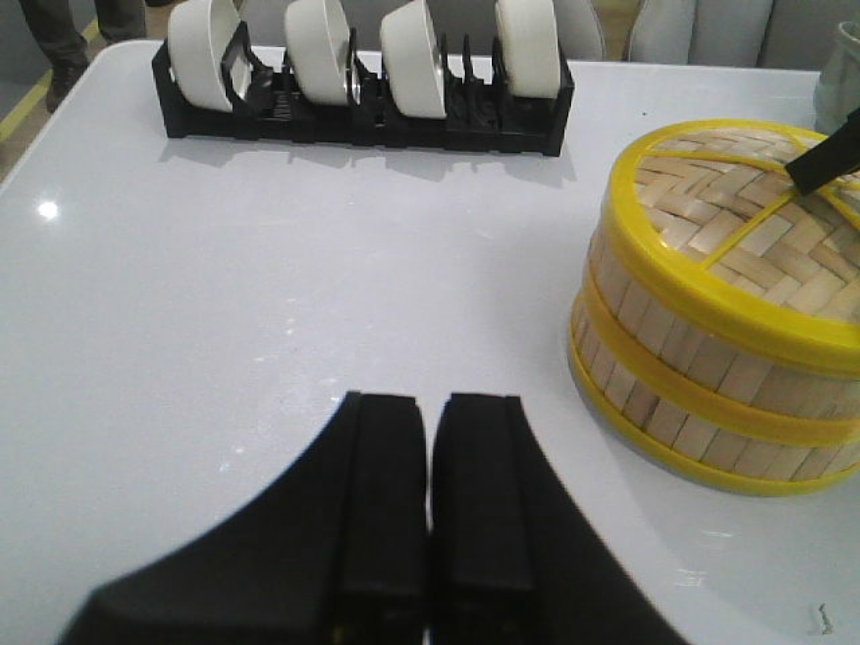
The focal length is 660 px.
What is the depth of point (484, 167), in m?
0.667
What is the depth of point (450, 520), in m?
0.082
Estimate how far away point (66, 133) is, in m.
0.662
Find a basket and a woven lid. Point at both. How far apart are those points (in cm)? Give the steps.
Basket: at (715, 319), depth ~ 34.1 cm
Woven lid: at (747, 258), depth ~ 35.0 cm
Difference across the image ~ 3.8 cm
Depth difference = 35.0 - 34.1 = 0.9 cm
Total distance = sqrt(difference across the image**2 + depth difference**2) = sqrt(3.8**2 + 0.9**2) = 3.9 cm
